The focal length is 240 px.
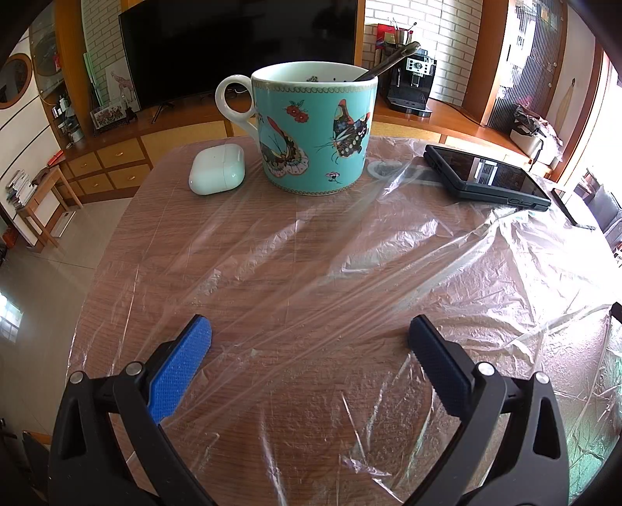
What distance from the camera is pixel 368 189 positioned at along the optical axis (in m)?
0.168

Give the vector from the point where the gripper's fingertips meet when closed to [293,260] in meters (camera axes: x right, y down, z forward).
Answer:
(-0.008, -0.031, 0.003)

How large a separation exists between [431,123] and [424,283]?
1.142m

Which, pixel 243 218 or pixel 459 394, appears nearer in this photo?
pixel 459 394

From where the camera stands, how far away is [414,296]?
0.394 ft

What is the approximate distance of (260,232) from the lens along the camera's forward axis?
0.145 meters

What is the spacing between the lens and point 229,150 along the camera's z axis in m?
0.172

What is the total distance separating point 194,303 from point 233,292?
2.3cm

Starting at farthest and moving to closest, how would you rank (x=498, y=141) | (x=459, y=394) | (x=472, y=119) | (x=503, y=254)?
(x=472, y=119) → (x=498, y=141) → (x=503, y=254) → (x=459, y=394)

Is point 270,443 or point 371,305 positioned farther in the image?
point 371,305

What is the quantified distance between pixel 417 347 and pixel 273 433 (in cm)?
7.6

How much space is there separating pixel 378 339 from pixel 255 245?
86mm

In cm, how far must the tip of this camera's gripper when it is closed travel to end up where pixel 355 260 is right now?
4.1

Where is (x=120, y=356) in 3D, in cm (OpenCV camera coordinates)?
(-10.7, 5.8, 9.5)

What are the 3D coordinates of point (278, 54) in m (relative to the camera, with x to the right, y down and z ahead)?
(-0.146, -0.962, 0.850)

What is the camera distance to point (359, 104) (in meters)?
0.115

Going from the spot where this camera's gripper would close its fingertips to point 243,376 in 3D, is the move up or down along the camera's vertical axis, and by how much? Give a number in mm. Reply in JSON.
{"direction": "down", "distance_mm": 21}

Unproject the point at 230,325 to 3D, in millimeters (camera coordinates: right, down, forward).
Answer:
(-39, 36, 111)

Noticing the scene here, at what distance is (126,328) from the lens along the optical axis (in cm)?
10.5

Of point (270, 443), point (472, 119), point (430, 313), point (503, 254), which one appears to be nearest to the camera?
point (270, 443)

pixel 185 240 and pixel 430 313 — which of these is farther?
pixel 185 240

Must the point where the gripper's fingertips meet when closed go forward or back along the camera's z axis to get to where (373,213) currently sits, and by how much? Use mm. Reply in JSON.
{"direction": "forward", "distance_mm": 24}

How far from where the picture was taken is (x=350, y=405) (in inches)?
3.52

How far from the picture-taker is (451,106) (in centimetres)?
116.7

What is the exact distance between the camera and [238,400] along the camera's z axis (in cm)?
9.0

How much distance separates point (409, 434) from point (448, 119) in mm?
1415

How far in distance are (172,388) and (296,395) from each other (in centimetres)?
5.3
